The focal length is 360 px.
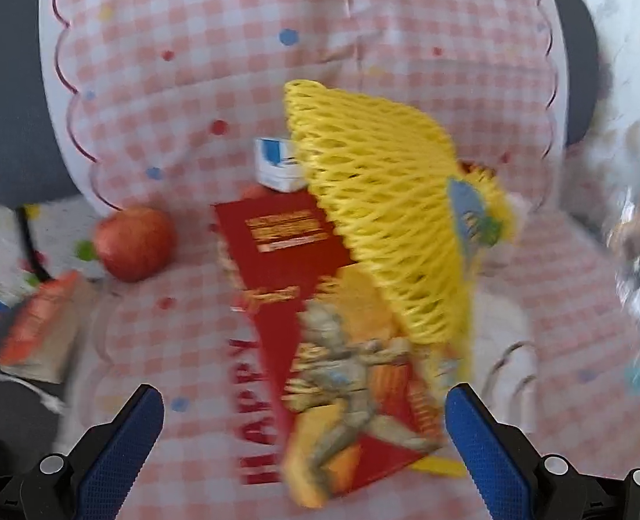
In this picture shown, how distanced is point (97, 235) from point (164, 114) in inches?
5.05

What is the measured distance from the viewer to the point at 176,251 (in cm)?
35.3

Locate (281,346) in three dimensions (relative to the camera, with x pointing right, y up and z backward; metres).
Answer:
(-0.020, -0.044, -0.179)

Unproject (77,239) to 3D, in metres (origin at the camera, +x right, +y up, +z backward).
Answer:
(-0.379, 0.039, -0.469)

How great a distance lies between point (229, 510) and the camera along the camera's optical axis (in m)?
0.161

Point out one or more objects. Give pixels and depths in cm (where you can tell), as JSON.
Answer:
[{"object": "red apple", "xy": [134, 249], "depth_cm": 29.4}, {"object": "book", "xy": [38, 327], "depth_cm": 23.2}, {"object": "red Ultraman box", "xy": [334, 353], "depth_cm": 18.2}, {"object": "grey chair", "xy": [3, 434]}, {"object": "pink checked chair cover", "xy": [195, 475], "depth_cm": 17.7}, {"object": "yellow foam net", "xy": [387, 220]}]

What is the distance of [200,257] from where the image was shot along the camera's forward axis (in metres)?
0.341

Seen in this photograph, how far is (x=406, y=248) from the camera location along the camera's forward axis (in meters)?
0.177

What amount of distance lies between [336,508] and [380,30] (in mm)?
369

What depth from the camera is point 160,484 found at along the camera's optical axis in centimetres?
17.0

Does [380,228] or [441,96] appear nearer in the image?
[380,228]

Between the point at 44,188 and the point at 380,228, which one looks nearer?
the point at 380,228

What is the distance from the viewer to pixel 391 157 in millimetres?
184

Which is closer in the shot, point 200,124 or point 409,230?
point 409,230

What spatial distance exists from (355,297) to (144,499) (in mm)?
180

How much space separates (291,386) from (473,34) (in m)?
0.378

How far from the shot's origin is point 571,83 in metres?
0.346

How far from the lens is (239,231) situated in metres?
0.216
